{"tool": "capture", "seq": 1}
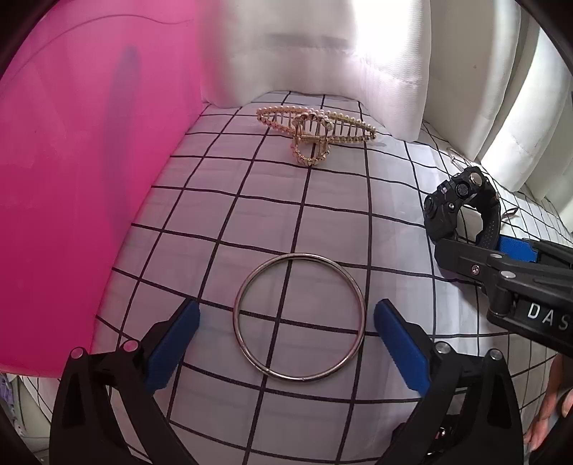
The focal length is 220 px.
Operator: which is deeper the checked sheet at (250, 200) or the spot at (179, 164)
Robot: spot at (179, 164)
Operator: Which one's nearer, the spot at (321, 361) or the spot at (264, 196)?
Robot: spot at (321, 361)
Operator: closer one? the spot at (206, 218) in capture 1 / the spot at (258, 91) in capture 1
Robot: spot at (206, 218) in capture 1
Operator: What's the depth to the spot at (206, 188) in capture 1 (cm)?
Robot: 15.9
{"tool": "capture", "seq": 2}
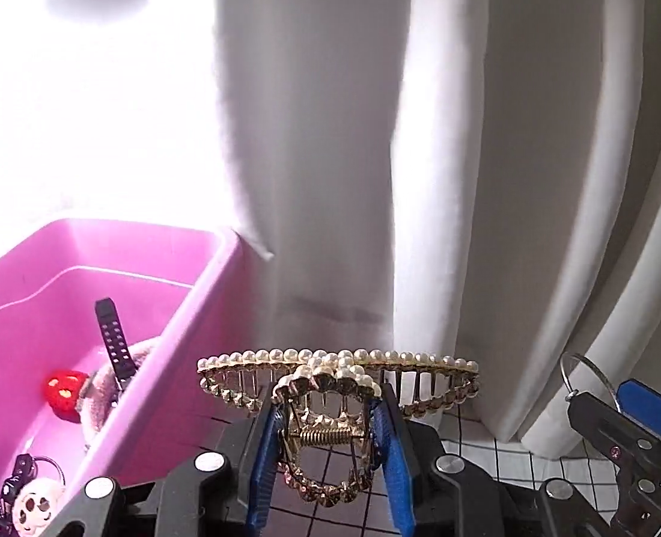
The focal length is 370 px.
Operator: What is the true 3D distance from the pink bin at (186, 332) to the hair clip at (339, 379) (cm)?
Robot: 15.3
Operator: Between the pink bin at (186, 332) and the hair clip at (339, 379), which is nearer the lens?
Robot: hair clip
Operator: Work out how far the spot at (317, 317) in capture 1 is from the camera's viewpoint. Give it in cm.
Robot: 11.2
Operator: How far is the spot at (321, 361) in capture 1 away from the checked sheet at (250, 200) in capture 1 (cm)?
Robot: 11.3
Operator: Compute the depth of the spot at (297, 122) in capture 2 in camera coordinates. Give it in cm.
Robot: 30.2
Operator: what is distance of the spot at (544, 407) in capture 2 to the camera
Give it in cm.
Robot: 31.6
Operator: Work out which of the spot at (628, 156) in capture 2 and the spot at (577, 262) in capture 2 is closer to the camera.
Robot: spot at (628, 156) in capture 2
